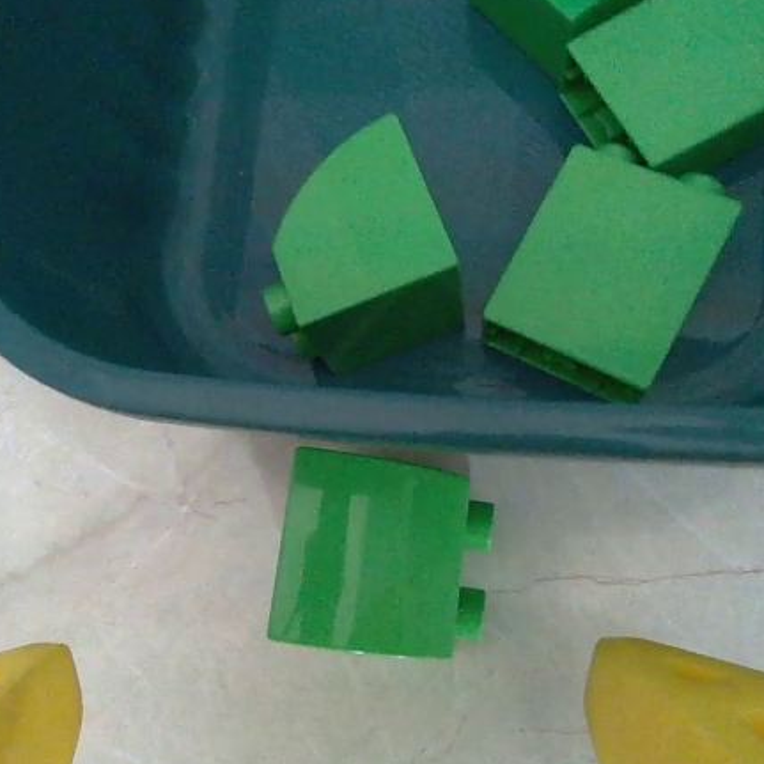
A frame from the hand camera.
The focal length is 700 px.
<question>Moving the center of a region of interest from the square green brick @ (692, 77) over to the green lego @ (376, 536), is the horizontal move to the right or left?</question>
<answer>left</answer>
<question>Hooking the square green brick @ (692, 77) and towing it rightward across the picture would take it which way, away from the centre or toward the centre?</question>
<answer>away from the centre</answer>
